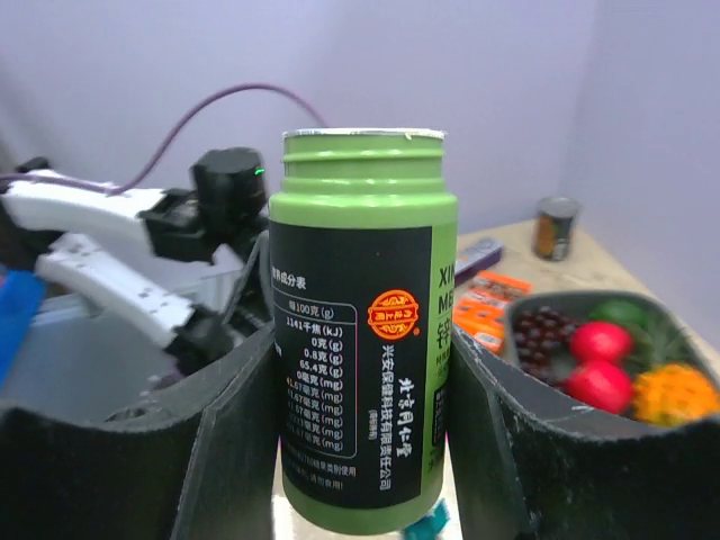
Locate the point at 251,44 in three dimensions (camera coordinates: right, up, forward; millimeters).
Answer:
(-183, 362, 684)

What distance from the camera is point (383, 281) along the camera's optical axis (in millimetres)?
98

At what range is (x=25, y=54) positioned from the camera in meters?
0.62

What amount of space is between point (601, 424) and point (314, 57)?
76.9 centimetres

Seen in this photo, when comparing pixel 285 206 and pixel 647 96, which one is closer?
pixel 285 206

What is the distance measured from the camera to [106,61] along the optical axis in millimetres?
648

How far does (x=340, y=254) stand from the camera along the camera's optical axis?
0.10m

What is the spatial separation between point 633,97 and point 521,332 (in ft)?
1.47

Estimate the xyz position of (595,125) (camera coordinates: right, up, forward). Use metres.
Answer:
(0.441, 0.295, 0.854)

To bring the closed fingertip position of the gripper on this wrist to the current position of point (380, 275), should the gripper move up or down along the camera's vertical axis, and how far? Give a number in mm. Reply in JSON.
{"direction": "up", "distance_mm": 18}

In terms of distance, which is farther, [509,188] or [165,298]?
[509,188]

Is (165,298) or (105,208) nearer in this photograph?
(105,208)

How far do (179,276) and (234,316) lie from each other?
607 millimetres

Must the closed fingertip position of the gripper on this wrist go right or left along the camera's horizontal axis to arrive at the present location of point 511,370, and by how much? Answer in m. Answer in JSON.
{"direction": "right", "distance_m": 0.034}

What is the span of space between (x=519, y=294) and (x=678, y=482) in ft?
2.58

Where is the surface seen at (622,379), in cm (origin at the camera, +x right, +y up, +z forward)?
(33.7, -13.7, 58.2)

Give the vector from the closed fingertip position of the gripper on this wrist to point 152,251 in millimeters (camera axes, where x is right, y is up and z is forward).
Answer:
(-244, 47, 349)

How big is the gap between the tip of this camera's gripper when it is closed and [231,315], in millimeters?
279

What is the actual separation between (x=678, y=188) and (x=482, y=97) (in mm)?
371

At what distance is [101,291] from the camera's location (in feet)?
1.92

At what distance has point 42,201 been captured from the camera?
50.1 centimetres

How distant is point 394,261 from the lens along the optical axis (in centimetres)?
9.7

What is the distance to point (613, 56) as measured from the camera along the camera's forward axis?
77.0 cm

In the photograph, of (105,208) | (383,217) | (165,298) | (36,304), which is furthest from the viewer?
(36,304)

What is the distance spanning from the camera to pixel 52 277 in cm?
57.9

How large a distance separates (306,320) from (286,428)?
1.35 inches

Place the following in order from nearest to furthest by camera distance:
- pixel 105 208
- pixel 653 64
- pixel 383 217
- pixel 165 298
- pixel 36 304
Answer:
pixel 383 217 < pixel 105 208 < pixel 165 298 < pixel 653 64 < pixel 36 304
